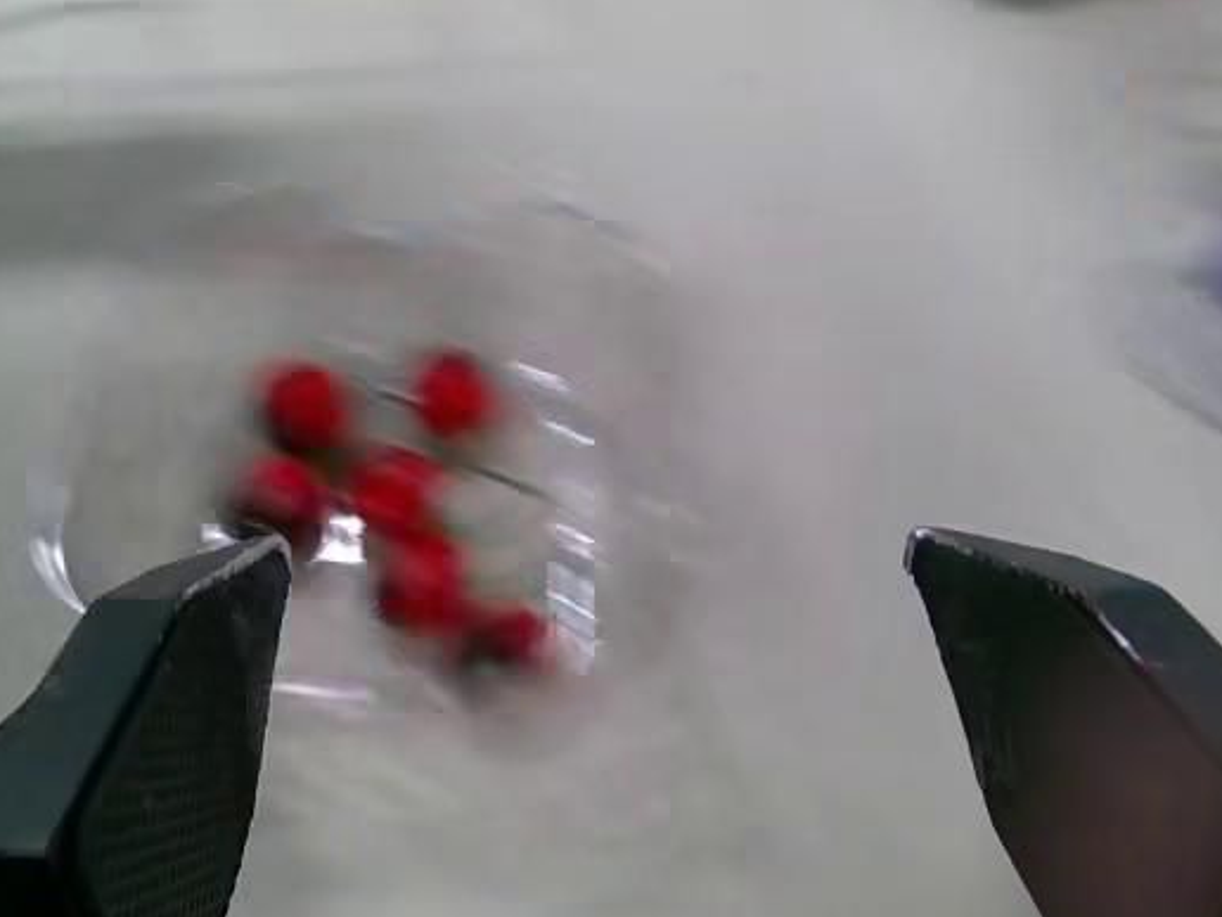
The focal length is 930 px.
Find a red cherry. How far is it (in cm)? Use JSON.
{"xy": [453, 389], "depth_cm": 31.0}
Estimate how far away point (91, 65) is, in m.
0.41
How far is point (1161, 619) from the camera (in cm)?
7.0
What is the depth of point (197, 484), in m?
0.30
